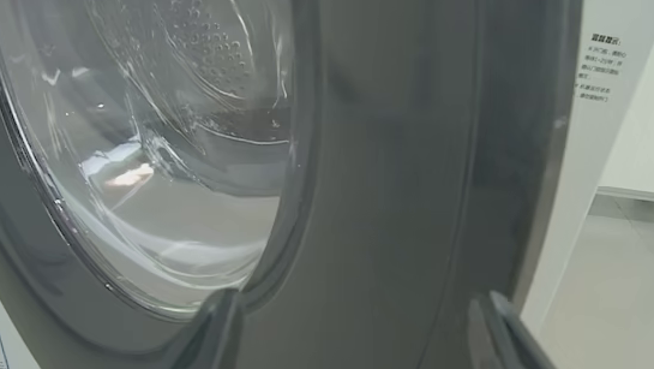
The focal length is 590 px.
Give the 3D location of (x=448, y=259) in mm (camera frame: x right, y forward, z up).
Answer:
(28, 133, -17)

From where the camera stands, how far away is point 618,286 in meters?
1.009

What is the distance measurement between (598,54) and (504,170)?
1.130 ft

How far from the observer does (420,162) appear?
0.130 m

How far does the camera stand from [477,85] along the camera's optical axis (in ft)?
0.383

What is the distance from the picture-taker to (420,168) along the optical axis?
130 mm

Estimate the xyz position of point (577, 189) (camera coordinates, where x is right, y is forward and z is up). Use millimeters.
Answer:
(199, 460, -5)

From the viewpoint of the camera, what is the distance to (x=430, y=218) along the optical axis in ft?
0.436

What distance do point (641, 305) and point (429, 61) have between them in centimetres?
100.9

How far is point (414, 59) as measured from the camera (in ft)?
0.407

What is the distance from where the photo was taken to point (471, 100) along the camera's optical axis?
0.118m

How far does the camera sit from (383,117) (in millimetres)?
133

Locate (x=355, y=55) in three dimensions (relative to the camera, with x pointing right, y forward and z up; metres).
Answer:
(0.007, 0.134, 0.028)

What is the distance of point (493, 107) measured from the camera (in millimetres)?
116
